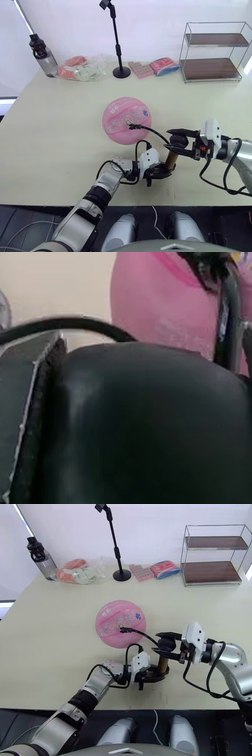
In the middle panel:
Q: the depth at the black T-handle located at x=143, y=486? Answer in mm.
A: About 65 mm.
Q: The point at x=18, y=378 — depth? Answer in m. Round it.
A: About 0.07 m.
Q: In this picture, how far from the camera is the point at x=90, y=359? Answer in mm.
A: About 81 mm.
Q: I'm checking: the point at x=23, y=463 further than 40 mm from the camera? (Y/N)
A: Y.
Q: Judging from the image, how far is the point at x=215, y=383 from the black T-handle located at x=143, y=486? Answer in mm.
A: About 21 mm.
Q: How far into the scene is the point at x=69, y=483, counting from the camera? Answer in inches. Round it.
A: About 3 in.
